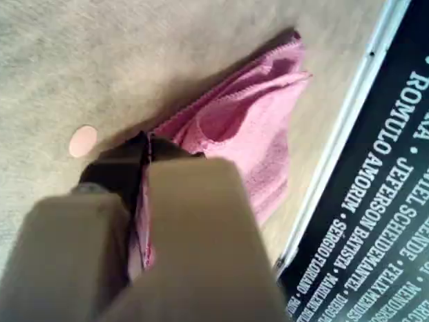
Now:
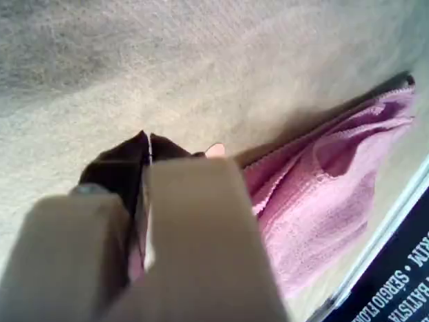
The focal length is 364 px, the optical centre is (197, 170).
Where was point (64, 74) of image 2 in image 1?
out of view
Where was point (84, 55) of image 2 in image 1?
out of view
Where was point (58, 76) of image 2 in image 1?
out of view
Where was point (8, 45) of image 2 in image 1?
out of view
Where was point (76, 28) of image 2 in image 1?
out of view
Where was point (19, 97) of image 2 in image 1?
out of view
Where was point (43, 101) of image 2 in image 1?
out of view
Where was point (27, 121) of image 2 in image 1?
out of view
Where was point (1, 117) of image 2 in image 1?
out of view
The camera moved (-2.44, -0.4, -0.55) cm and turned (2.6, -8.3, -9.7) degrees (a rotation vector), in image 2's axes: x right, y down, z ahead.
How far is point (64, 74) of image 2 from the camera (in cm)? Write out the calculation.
In image 1: out of view, so can't triangulate
Depth by eye ≈ 7.6 cm
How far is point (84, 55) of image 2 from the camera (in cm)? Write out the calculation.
In image 1: out of view, so can't triangulate
Depth by eye ≈ 7.7 cm
